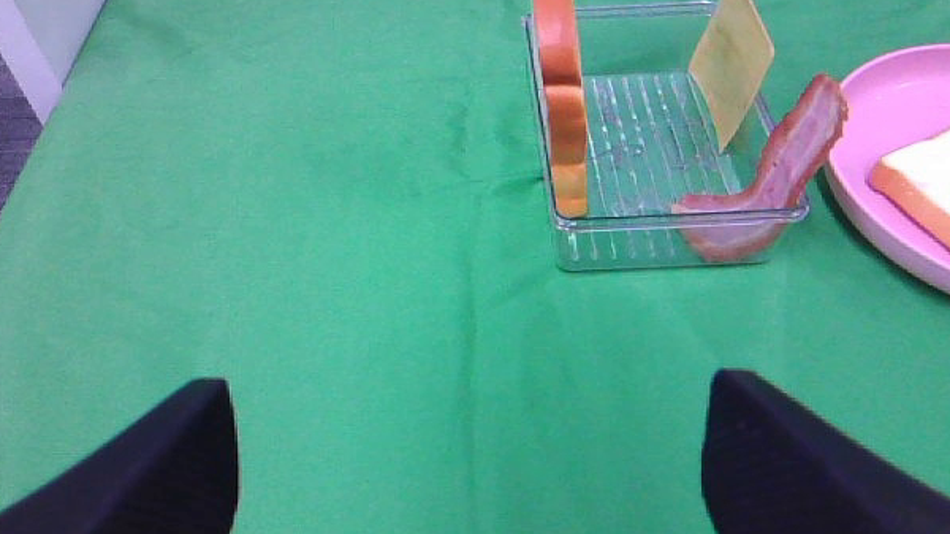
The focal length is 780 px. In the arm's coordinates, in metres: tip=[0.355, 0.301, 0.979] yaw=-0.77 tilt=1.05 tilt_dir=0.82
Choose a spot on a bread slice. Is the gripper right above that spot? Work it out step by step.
Bread slice: at (930, 178)
Spot straight below the gripper: below the picture
Error right in the picture ≈ 0.261 m
Error up in the picture ≈ 0.248 m
Picture right, in the arm's axes = (cos(yaw), sin(yaw)) = (cos(-0.77), sin(-0.77)) = (0.718, -0.696)
Picture up, in the arm's axes = (-sin(yaw), cos(yaw)) = (0.696, 0.718)
Move = error right × picture right + error up × picture up = 0.261 × (0.718, -0.696) + 0.248 × (0.696, 0.718) = (0.360, -0.004) m
New position = tip + move = (0.355, 0.301) + (0.360, -0.004) = (0.715, 0.297) m
Length of the move = √(0.360² + (-0.004)²) = 0.360 m
Lined up (within 0.02 m)? 0.360 ≥ 0.02, so no
